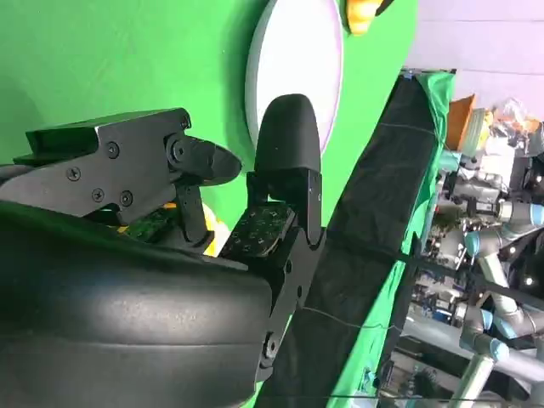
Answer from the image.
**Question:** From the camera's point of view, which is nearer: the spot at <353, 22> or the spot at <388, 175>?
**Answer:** spot at <353, 22>

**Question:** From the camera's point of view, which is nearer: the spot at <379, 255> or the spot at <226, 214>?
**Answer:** spot at <226, 214>

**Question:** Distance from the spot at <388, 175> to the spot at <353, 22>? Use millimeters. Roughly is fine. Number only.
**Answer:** 718

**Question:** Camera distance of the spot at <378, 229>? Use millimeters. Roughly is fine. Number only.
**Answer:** 992

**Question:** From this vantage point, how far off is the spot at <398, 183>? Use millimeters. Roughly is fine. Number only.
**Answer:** 1065

